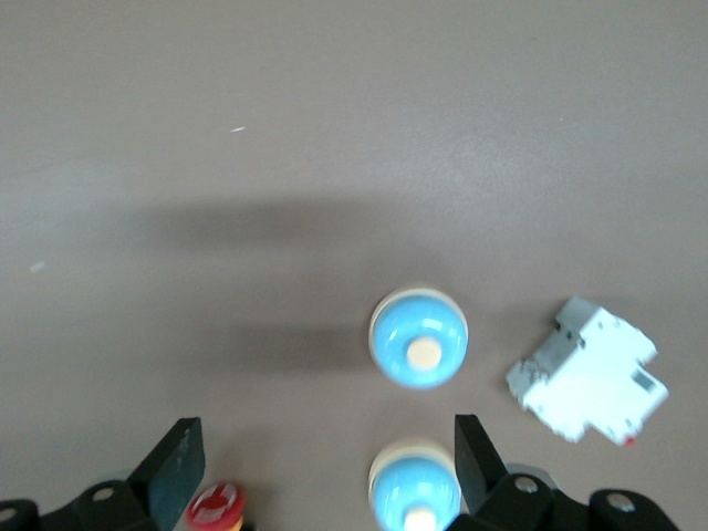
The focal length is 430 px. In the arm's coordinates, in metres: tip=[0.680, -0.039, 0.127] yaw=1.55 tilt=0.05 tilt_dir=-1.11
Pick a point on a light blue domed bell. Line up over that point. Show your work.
Light blue domed bell: at (418, 325)
Where the gripper would land: (347, 328)
Gap right in the picture ≈ 0.045 m
Gap up in the picture ≈ 0.011 m
Picture right, in the arm's axes = (cos(yaw), sin(yaw)) = (cos(1.55), sin(1.55)) = (0.021, 1.000)
Picture up, in the arm's axes = (-sin(yaw), cos(yaw)) = (-1.000, 0.021)
Move = gap right × picture right + gap up × picture up = 0.045 × (0.021, 1.000) + 0.011 × (-1.000, 0.021) = (-0.010, 0.045) m
New position = tip + move = (0.680, -0.039) + (-0.010, 0.045) = (0.670, 0.006) m
Distance to move = √((-0.010)² + 0.045²) = 0.046 m
Already lined up (within 0.02 m)? 0.046 ≥ 0.02, so no
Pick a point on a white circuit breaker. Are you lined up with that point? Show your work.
White circuit breaker: at (583, 381)
Where the gripper would land: (347, 328)
Gap right in the picture ≈ 0.144 m
Gap up in the picture ≈ -0.024 m
Picture right, in the arm's axes = (cos(yaw), sin(yaw)) = (cos(1.55), sin(1.55)) = (0.021, 1.000)
Picture up, in the arm's axes = (-sin(yaw), cos(yaw)) = (-1.000, 0.021)
Move = gap right × picture right + gap up × picture up = 0.144 × (0.021, 1.000) + (-0.024) × (-1.000, 0.021) = (0.027, 0.143) m
New position = tip + move = (0.680, -0.039) + (0.027, 0.143) = (0.707, 0.104) m
Distance to move = √(0.027² + 0.143²) = 0.146 m
Lined up (within 0.02 m)? 0.146 ≥ 0.02, so no
